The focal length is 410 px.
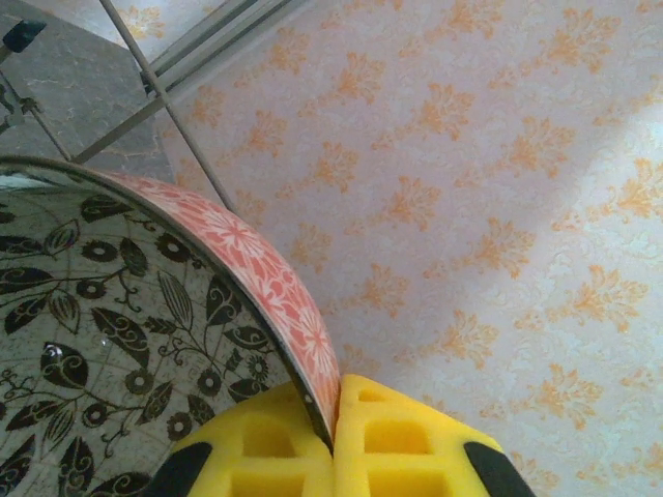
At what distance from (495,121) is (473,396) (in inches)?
10.31

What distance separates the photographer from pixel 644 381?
0.34 metres

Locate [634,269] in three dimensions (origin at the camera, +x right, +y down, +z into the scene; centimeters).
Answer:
(25.1, 2.1, 33.6)

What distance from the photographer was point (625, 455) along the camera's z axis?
0.35m

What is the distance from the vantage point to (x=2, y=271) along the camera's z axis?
0.11 m

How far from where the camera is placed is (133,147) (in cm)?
40.6

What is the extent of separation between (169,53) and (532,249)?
455 millimetres

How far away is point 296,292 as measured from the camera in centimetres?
8.2

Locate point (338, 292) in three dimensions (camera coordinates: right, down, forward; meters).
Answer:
(0.003, 0.052, 0.442)

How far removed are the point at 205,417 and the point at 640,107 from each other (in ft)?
1.28

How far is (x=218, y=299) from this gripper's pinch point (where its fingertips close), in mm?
52

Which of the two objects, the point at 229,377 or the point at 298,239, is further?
the point at 298,239

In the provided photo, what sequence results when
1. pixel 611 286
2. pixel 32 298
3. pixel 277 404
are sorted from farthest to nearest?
pixel 611 286 → pixel 32 298 → pixel 277 404

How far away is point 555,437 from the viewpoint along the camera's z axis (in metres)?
0.37

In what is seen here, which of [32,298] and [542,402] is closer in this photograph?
[32,298]

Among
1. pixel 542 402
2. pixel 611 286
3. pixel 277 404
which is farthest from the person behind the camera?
pixel 542 402

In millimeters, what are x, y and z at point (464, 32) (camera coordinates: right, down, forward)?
(121, -200, 378)

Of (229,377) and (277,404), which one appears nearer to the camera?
(277,404)

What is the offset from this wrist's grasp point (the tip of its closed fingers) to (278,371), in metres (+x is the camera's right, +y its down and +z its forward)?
(-0.018, 0.003, 0.028)

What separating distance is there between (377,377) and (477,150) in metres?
0.25

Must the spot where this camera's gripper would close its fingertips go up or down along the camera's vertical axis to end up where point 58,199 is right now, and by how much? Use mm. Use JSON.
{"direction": "up", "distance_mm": 47}

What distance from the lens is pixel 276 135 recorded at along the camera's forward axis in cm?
46.3

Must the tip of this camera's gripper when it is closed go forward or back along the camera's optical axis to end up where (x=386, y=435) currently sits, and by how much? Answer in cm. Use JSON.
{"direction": "back", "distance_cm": 2.2}

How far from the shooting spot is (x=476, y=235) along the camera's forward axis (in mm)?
384

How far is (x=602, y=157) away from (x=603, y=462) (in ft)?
0.87

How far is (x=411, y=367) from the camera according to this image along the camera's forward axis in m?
0.41

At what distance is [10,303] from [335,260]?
33.7 centimetres
